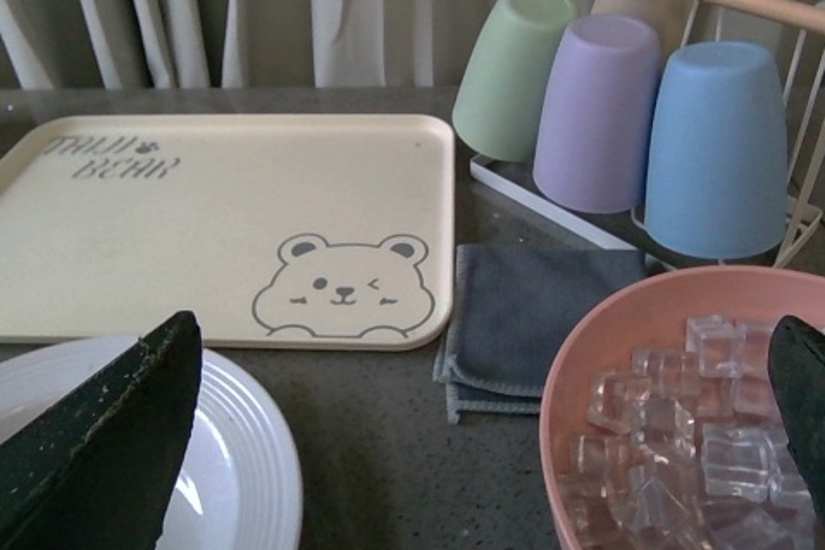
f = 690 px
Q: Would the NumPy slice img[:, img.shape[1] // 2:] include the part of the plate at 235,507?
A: no
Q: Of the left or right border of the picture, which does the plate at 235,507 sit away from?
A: right
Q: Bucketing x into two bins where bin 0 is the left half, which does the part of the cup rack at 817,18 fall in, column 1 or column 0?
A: column 1
